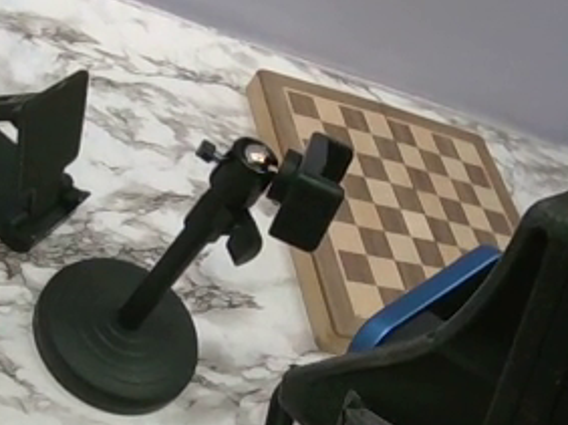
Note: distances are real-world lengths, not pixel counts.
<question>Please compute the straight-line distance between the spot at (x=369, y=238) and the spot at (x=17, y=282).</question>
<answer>Just about 0.312 m.</answer>
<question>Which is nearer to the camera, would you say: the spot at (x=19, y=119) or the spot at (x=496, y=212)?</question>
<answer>The spot at (x=19, y=119) is in front.</answer>
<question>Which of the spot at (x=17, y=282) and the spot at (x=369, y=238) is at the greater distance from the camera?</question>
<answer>The spot at (x=369, y=238), it's more distant.</answer>
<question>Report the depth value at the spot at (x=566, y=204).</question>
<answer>Around 0.153 m.</answer>
